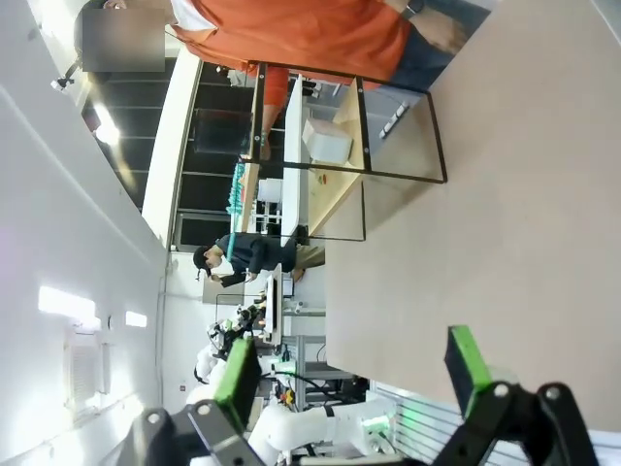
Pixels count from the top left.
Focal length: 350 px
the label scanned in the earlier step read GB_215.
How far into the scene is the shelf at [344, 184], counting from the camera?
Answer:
0.63 m
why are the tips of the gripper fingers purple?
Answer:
they're not purple, the gripper fingers have green on them.
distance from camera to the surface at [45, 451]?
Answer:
1.86 m
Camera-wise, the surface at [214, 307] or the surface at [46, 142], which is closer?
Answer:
The surface at [46, 142]
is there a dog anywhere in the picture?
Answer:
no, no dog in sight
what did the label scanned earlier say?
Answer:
the scanned label said GB_215.
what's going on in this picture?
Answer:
it's a sideways view of a bright lab or workshop with a gripper over a plain tan surface, a black-framed rack, a couple of people and some white robotic equipment in the background.
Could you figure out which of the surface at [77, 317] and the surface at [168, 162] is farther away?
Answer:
The surface at [168, 162]
